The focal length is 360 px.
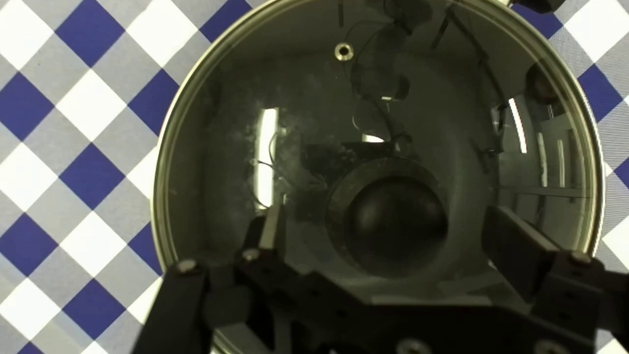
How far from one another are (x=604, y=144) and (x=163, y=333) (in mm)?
362

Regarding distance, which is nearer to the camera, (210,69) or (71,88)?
(210,69)

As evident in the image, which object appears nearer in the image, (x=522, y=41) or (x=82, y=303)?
(x=522, y=41)

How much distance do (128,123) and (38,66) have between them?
0.085 meters

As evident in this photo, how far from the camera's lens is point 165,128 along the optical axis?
19.2 cm

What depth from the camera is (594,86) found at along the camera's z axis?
0.298 metres

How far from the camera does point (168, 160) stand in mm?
200

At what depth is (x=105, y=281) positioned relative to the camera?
319 mm

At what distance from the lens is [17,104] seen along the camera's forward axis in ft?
0.981

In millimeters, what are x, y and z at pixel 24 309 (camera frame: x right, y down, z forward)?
(-259, 119, 323)

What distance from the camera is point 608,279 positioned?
0.112m

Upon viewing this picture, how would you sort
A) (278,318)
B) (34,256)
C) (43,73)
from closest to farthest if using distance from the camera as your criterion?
(278,318) < (43,73) < (34,256)

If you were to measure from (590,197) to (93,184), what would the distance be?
356mm

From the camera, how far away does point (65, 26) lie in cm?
29.0

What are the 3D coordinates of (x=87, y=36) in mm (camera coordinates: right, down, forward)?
(-182, -113, 291)

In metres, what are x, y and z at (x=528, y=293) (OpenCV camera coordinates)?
(0.077, 0.042, 0.130)

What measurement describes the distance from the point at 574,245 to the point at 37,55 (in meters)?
0.405

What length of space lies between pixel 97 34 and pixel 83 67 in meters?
0.029

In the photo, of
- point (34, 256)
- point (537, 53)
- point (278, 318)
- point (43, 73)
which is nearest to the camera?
point (278, 318)

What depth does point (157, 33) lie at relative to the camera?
290 mm

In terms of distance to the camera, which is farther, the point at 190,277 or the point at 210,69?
the point at 210,69

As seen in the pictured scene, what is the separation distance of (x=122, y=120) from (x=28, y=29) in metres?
0.101

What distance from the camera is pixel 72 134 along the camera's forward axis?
30.2 centimetres
